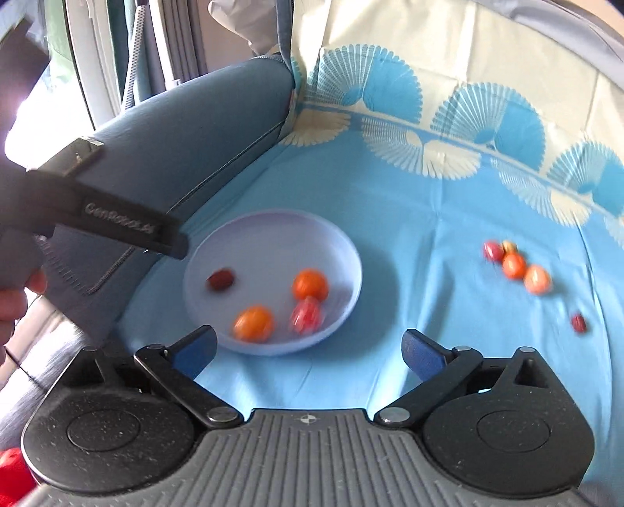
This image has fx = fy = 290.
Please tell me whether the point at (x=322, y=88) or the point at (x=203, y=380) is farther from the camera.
point at (x=322, y=88)
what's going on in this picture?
a gripper is held over a blue cloth with a shell pattern, where small red and orange fruit-like items sit in a pale round dish and loose beside it.
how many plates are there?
there is one plate.
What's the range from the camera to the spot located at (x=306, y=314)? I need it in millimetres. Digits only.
274
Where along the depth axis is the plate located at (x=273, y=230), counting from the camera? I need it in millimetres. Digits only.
371
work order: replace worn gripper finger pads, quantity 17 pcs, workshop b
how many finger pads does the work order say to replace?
it says to replace 17 pcs.
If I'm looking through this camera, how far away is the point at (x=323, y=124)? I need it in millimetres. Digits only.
594
